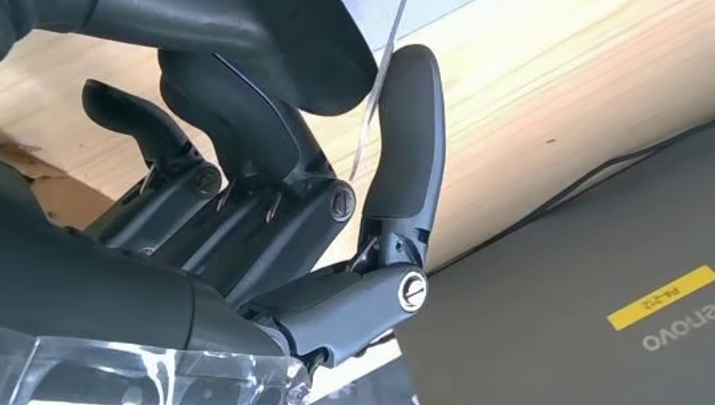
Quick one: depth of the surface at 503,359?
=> 393 mm
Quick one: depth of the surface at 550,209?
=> 442 mm
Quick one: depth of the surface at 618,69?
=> 319 mm
